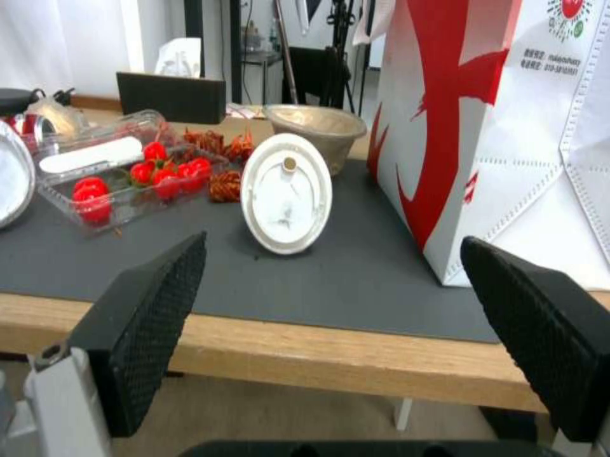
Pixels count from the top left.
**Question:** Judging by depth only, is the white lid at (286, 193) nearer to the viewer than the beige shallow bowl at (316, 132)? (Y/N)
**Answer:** Y

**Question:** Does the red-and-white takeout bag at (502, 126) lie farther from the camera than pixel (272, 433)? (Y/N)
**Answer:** N

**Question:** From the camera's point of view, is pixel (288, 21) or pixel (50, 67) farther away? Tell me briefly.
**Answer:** Comparing pixel (50, 67) with pixel (288, 21), the object at greater depth is pixel (288, 21).

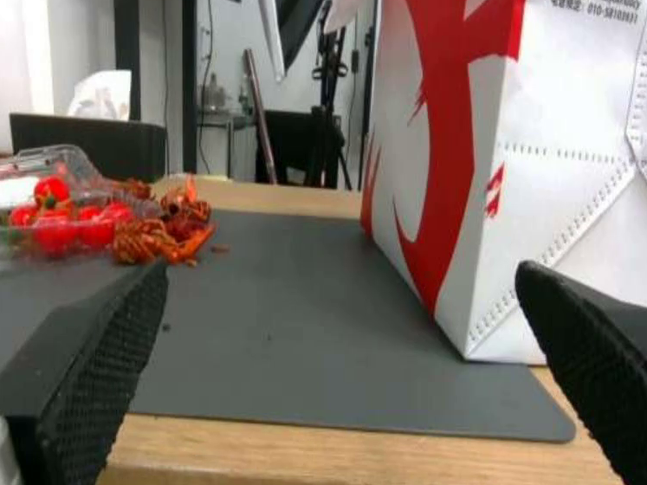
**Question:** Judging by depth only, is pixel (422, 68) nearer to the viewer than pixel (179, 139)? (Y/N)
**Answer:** Y

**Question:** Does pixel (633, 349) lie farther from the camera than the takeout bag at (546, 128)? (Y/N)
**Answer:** N

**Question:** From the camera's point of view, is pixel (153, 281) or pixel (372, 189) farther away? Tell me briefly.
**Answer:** Comparing pixel (372, 189) with pixel (153, 281), the object at greater depth is pixel (372, 189).

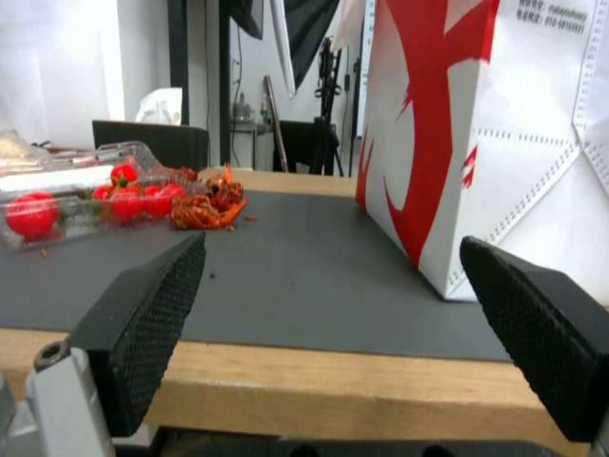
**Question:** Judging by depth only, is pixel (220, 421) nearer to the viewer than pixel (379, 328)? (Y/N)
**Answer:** Y

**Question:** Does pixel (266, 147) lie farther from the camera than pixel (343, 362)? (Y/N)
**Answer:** Y

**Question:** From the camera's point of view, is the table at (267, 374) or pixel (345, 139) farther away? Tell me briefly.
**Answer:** Comparing pixel (345, 139) with the table at (267, 374), the object at greater depth is pixel (345, 139).

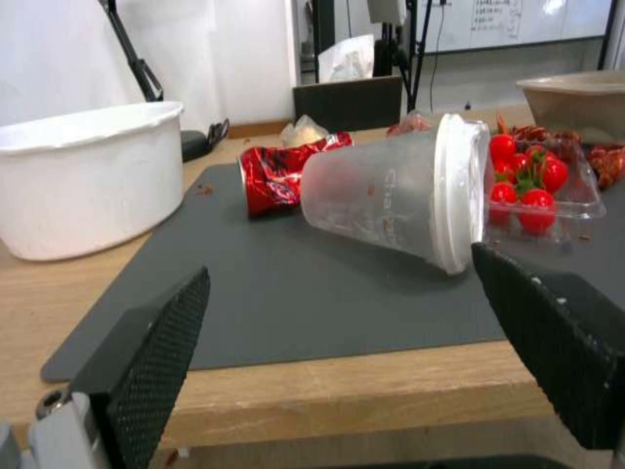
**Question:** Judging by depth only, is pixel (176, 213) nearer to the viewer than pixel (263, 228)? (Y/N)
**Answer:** N

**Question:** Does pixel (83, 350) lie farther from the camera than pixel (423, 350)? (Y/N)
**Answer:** Y

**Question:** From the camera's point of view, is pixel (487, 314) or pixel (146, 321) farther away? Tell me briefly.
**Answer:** Comparing pixel (146, 321) with pixel (487, 314), the object at greater depth is pixel (487, 314).

